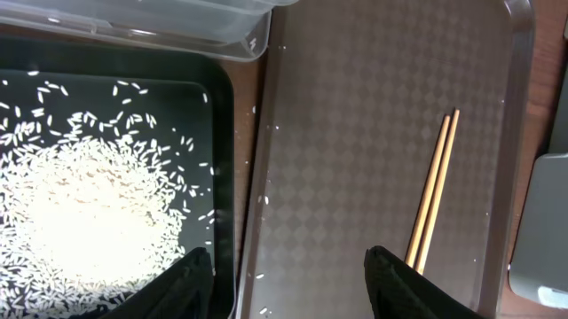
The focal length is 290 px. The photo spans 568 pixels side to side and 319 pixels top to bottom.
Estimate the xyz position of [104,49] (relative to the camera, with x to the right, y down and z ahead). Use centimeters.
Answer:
(-11.9, -7.2, 18.6)

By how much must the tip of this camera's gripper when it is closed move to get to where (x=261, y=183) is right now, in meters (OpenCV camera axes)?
(-0.020, -0.014, 0.143)

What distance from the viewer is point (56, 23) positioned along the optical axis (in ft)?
0.619

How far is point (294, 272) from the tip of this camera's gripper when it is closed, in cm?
17.0

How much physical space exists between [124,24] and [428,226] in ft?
1.065

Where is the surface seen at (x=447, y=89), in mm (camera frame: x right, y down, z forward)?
(169, -75, 301)

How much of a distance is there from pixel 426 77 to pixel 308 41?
13.2cm

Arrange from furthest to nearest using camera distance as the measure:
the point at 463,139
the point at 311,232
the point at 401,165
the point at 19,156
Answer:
the point at 463,139, the point at 401,165, the point at 311,232, the point at 19,156

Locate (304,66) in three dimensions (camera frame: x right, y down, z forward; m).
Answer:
(0.015, -0.081, 0.247)

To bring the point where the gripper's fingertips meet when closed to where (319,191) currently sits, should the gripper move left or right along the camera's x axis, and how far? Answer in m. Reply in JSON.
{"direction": "right", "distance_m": 0.029}

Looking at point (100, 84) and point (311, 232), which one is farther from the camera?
point (311, 232)

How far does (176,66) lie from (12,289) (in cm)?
18.1

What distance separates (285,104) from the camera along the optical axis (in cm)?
24.2

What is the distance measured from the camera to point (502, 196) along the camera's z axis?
330mm

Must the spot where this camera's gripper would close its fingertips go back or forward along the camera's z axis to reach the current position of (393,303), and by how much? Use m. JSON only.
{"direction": "back", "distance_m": 0.024}

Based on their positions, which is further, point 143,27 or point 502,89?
point 502,89

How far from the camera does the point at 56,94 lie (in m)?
0.188

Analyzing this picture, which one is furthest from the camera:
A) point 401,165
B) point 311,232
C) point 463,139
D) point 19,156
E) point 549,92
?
point 549,92

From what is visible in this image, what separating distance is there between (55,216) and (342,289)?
236mm

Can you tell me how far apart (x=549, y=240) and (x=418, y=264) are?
15.9cm

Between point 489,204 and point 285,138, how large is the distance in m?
0.259

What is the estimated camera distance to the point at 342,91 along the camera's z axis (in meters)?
0.260

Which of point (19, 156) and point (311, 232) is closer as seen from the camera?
point (19, 156)

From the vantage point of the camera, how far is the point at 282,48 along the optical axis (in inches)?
9.43

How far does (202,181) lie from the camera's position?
0.730ft

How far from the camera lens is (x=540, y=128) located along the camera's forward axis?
35.5 centimetres

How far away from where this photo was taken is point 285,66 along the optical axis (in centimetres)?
24.1
